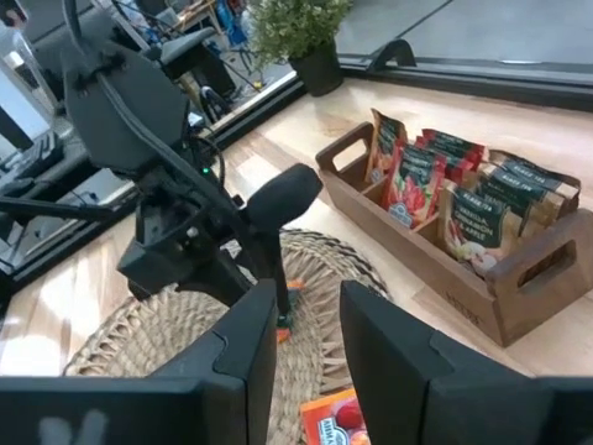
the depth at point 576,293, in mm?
The camera is 252mm from point 576,293.
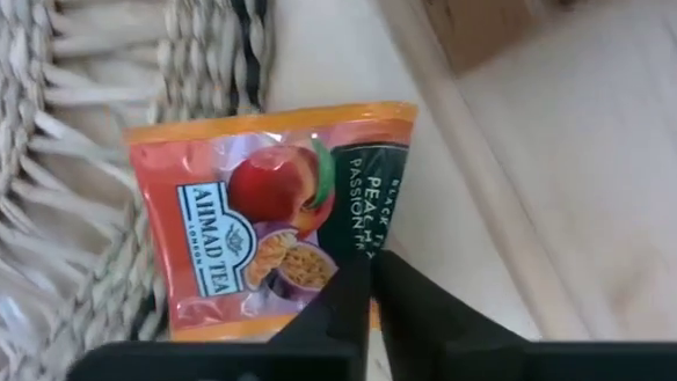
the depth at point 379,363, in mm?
The camera is 108mm from point 379,363.
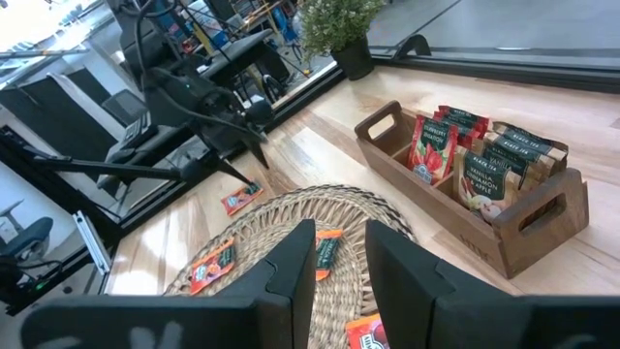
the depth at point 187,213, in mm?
The camera is 637mm from point 187,213.
